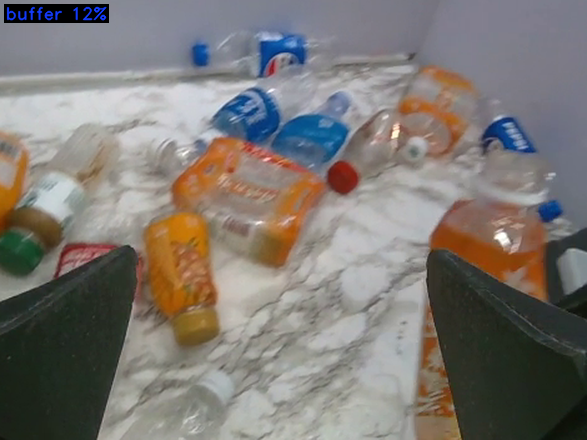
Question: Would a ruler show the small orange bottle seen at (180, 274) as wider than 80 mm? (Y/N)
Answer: N.

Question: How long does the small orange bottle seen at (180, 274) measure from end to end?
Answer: About 118 mm.

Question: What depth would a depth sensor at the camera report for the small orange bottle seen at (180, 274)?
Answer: About 420 mm.

